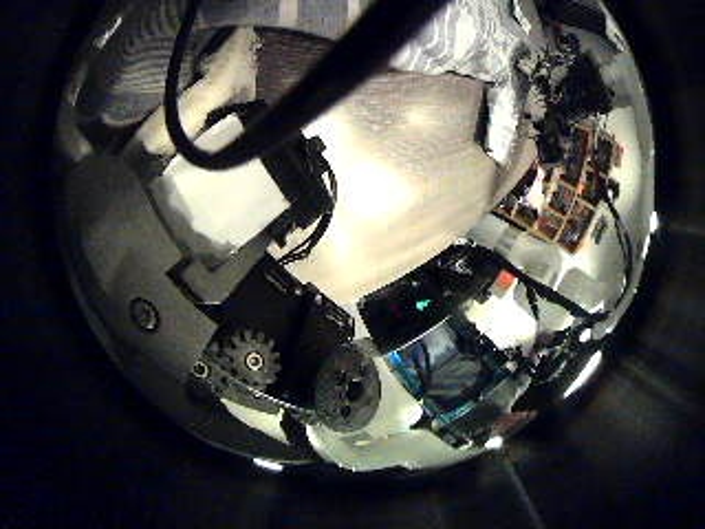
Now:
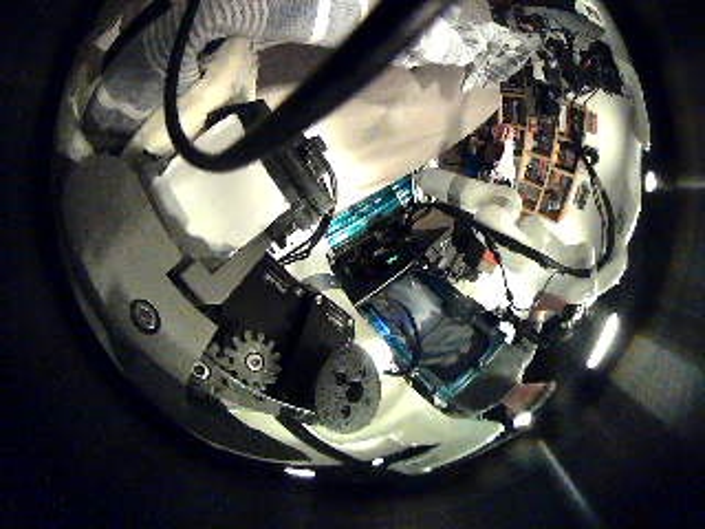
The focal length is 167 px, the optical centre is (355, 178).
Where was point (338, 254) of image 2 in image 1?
[369, 301]
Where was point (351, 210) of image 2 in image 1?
hidden
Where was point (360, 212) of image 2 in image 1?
hidden
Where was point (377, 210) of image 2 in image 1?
hidden
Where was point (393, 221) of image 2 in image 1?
[430, 267]
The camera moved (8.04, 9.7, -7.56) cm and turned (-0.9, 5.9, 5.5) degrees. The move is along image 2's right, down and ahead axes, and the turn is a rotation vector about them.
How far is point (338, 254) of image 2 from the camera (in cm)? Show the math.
Same point in image 1: (369, 301)
Lens distortion: too large to triangulate
Depth ≈ 46.8 cm
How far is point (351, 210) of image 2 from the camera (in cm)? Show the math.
Same point in image 1: hidden, so can't triangulate
Depth ≈ 45.5 cm
